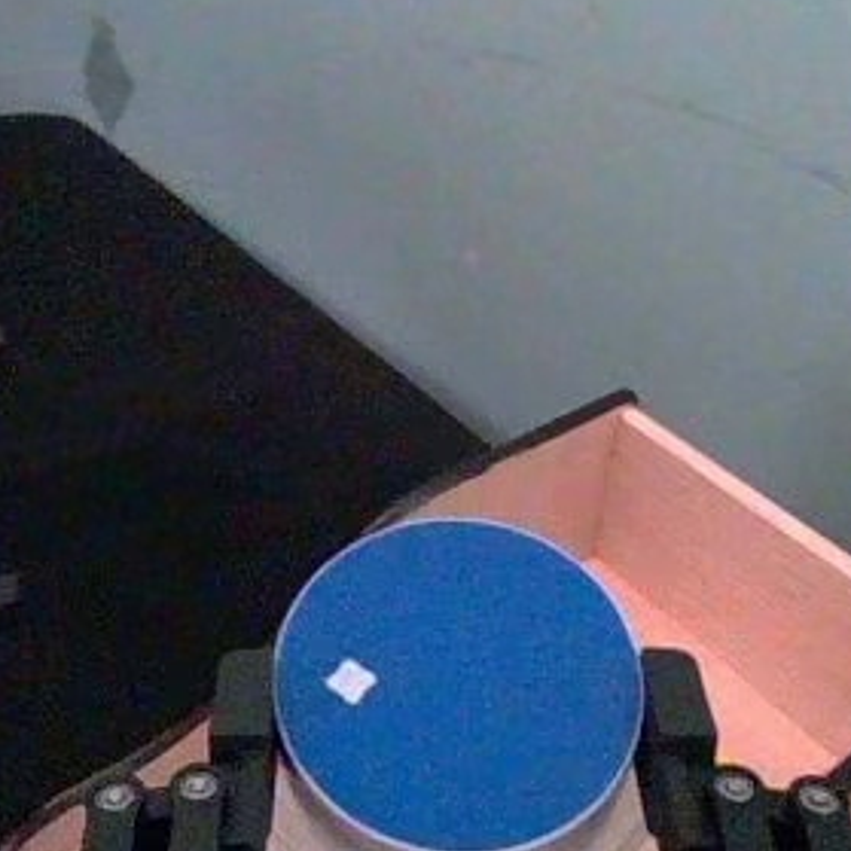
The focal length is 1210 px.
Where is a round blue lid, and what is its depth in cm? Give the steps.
Pixel: (452, 660)
Edge pixels: (276, 686), (639, 686)
Apparent span = 639 - 276 = 363 px
True span: about 4.5 cm
Depth = focal length * true span / apparent span = 1210 * 4.5 / 363 = 15.0 cm
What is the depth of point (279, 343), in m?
0.589
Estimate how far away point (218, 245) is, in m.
0.666
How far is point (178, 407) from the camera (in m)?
0.543
